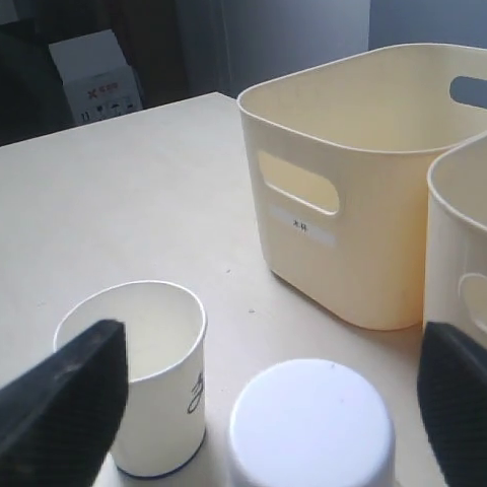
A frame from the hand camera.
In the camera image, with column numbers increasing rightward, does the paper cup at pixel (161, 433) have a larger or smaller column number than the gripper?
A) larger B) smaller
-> B
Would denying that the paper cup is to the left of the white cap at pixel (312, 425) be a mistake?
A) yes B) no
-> A
